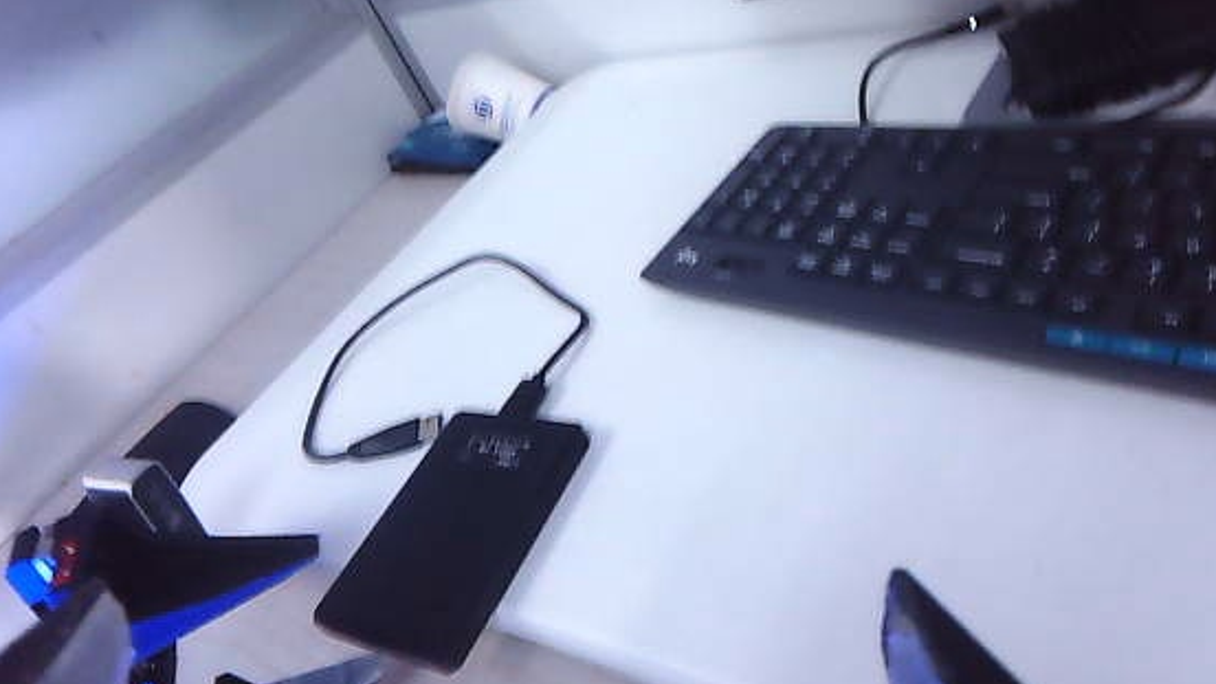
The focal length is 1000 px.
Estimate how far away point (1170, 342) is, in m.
0.348
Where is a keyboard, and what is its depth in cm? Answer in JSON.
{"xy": [1008, 229], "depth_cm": 42.6}
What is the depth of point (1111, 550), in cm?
31.9
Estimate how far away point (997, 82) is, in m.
0.549
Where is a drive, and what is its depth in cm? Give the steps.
Pixel: (454, 537)
Opposite edges: (379, 650), (536, 416)
Apparent size = sqrt((536 - 379)^2 + (650 - 416)^2) = 282 px
True size: about 11.8 cm
Depth = focal length * true size / apparent size = 1000 * 11.8 / 282 = 41.8 cm
